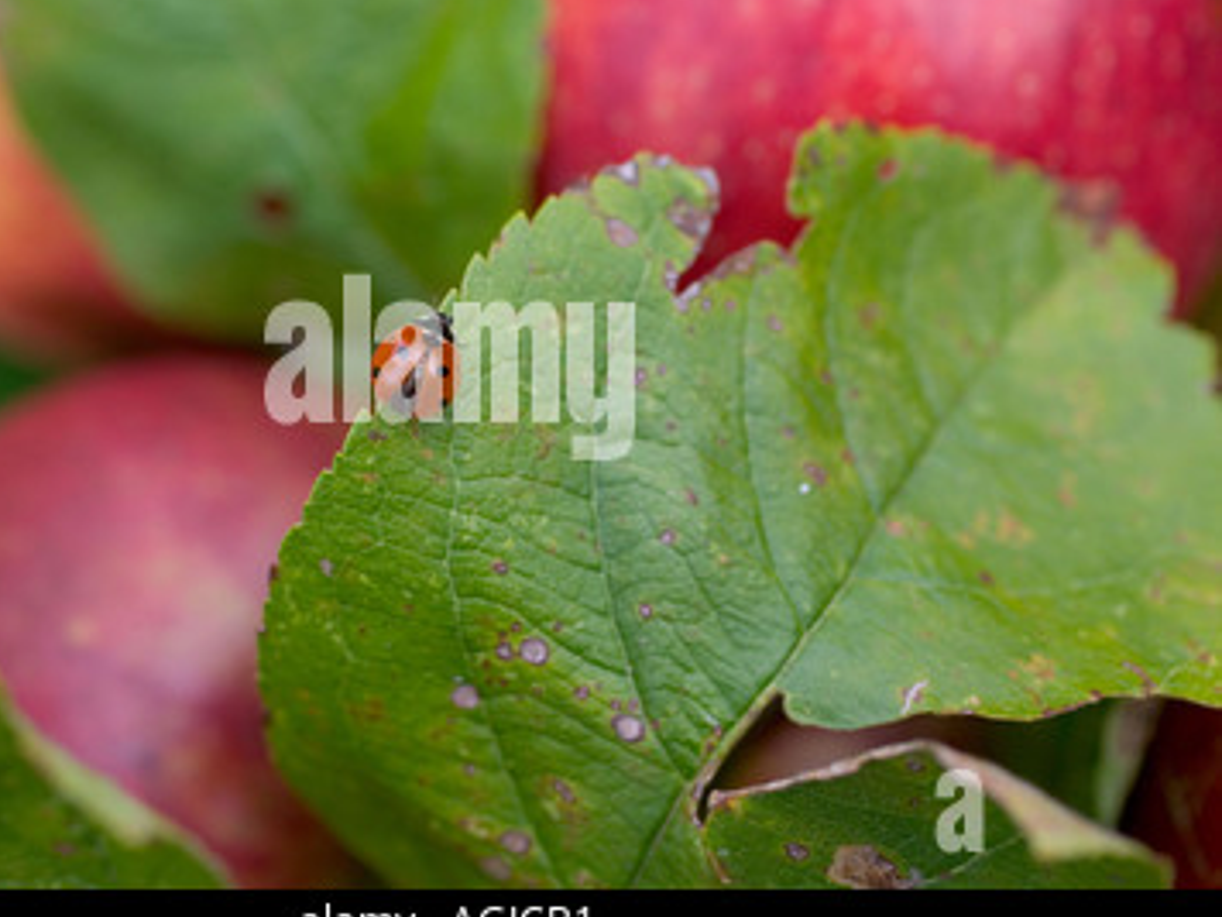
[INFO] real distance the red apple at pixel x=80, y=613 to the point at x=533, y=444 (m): 0.054
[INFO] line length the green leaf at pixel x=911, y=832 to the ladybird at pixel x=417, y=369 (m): 0.040
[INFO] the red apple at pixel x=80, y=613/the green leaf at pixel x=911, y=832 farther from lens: red apple
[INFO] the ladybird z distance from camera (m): 0.165
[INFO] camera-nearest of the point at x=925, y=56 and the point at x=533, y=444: point at x=533, y=444
